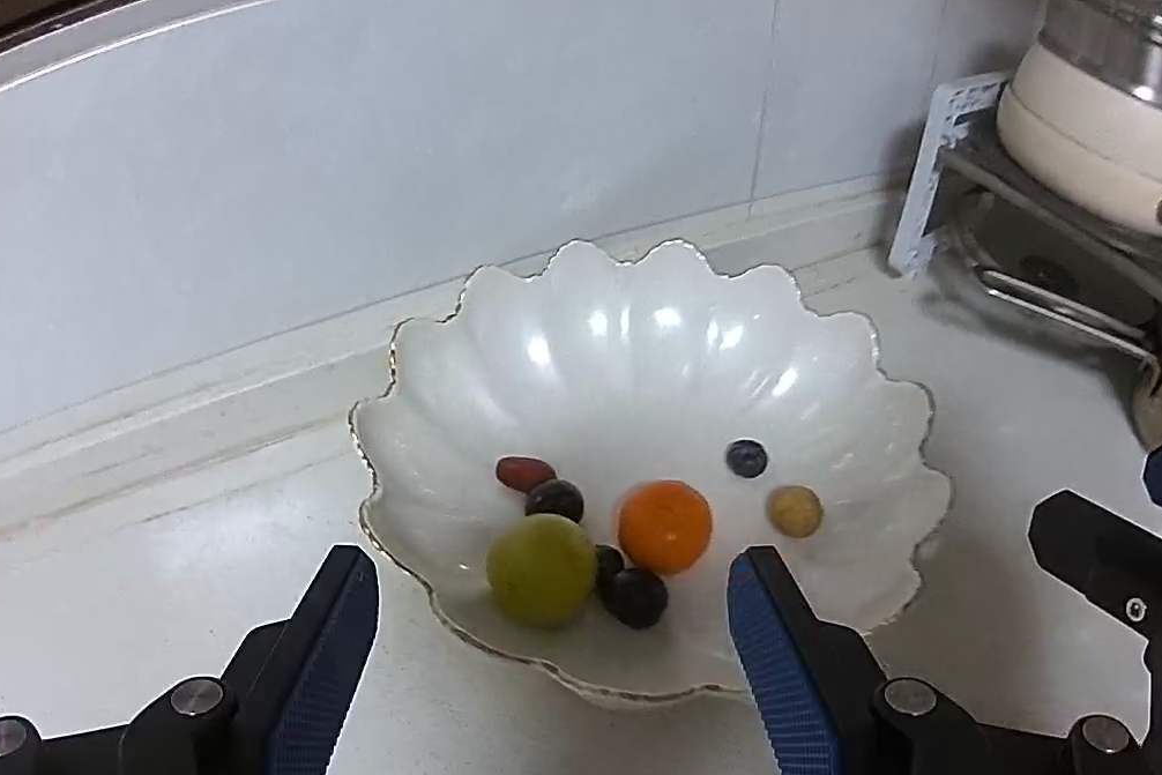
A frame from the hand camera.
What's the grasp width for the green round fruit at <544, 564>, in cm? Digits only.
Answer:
4.7
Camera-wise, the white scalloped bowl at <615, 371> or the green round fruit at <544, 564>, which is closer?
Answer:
green round fruit
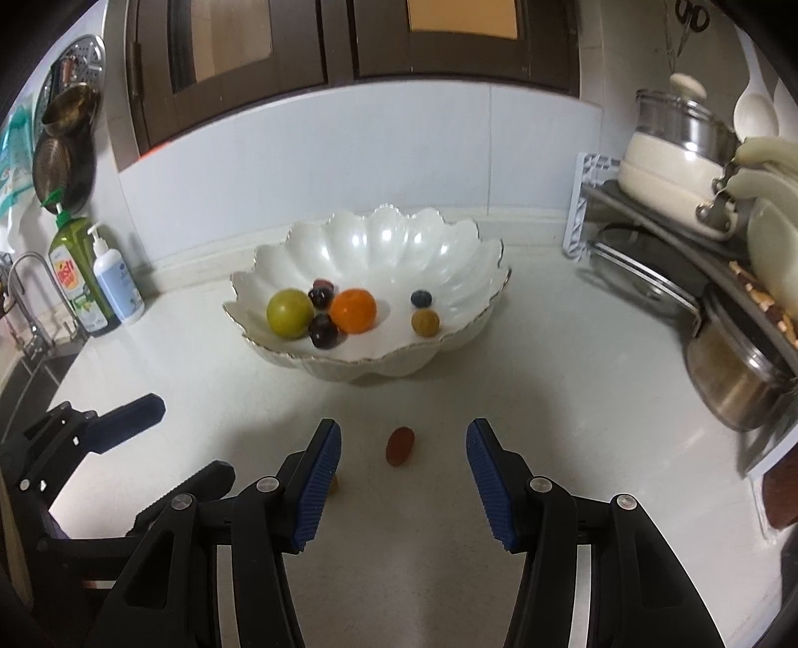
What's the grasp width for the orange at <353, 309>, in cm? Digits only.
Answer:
4.6
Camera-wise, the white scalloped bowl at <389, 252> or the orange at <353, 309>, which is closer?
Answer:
orange
